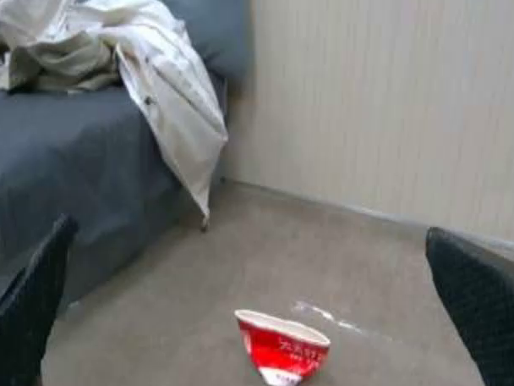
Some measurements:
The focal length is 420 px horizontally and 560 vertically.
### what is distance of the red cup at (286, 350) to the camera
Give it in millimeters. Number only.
685

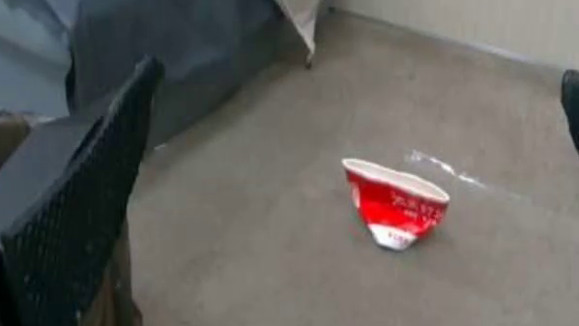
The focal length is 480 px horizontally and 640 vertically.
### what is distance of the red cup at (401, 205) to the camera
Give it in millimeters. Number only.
692

